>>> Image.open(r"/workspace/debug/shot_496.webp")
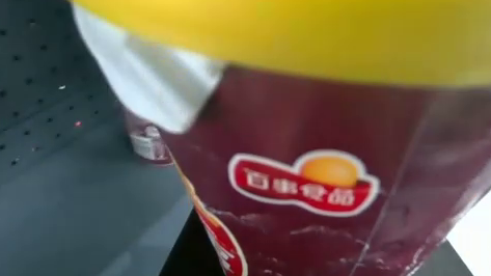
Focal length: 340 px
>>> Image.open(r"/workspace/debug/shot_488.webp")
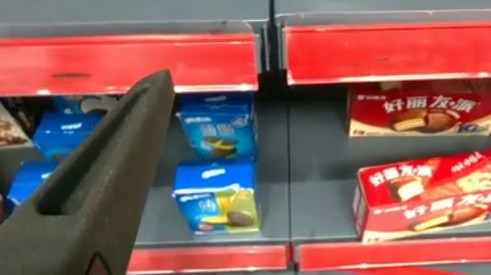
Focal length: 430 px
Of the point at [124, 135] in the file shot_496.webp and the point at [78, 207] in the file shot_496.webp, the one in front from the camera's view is the point at [78, 207] in the file shot_496.webp.
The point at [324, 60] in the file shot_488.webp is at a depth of 30.5 centimeters.
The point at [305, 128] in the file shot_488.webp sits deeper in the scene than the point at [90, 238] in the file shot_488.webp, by 66.6 centimeters.
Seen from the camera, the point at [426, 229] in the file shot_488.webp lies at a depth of 60.5 centimeters.
